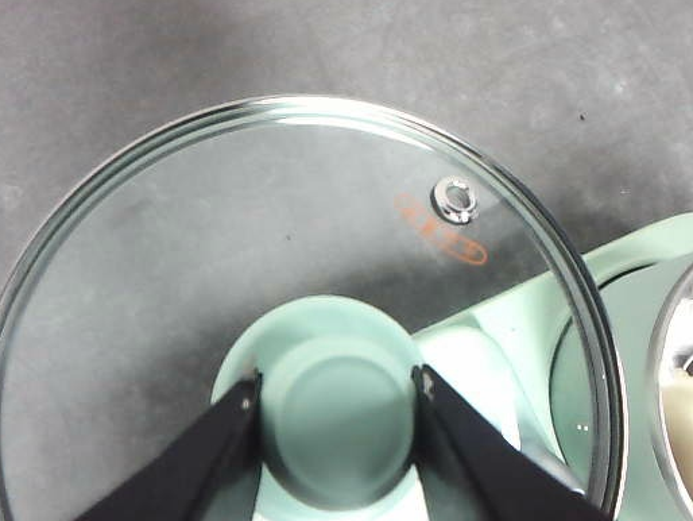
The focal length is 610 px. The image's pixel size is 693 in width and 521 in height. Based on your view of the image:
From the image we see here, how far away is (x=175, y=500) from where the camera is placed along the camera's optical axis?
0.078m

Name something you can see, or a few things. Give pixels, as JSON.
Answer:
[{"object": "small steamer", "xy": [669, 362]}]

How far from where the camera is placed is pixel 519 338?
33.3 cm

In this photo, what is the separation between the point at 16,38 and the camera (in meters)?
0.382

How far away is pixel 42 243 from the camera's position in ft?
0.467

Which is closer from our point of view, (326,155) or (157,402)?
(157,402)

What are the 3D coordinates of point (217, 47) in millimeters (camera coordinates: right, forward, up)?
(-85, 401, 141)

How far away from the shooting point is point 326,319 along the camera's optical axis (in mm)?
117

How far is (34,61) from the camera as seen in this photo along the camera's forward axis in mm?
380

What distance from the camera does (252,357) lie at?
11.9cm

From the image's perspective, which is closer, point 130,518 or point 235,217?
point 130,518

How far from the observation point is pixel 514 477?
8.2 centimetres

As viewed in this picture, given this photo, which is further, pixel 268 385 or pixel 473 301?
pixel 473 301

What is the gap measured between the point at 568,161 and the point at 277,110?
31.6 cm

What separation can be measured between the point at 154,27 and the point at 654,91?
0.351 m

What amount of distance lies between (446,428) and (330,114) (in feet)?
0.304

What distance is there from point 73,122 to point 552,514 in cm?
37.8

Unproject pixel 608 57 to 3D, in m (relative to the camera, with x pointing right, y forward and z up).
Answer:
(0.189, 0.441, 0.147)
